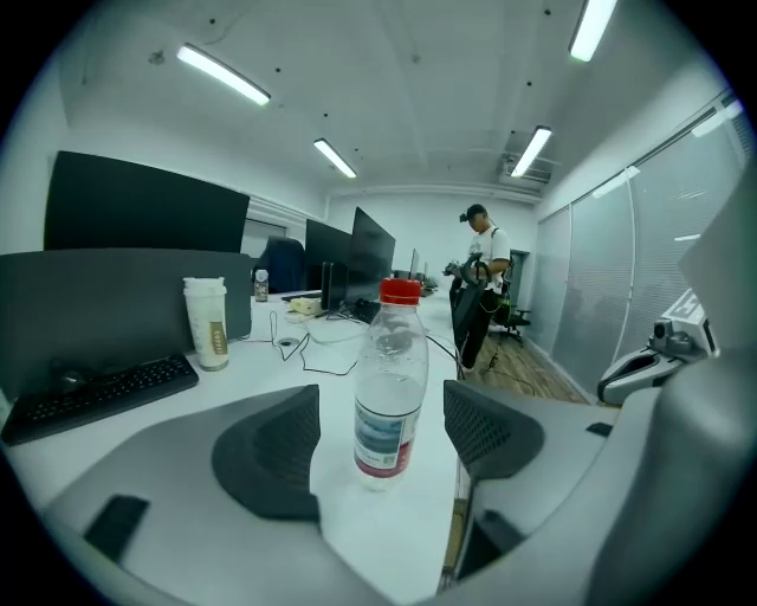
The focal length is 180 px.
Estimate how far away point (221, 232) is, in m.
0.436
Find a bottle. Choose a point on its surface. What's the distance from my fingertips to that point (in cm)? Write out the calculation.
Where the fingertips would meet: at (392, 381), depth ≈ 11.0 cm
Bottle: at (389, 380), depth ≈ 12.4 cm
Ahead = object depth - fingertip depth = 12.4 - 11.0 = 1.4 cm
Right of the fingertips ≈ -0.1 cm
Down from the fingertips ≈ 0.6 cm
Total distance = sqrt(ahead^2 + right^2 + down^2) = sqrt(1.4^2 + (-0.1)^2 + 0.6^2) = 1.5 cm
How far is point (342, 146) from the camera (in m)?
2.775
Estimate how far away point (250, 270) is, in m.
0.438
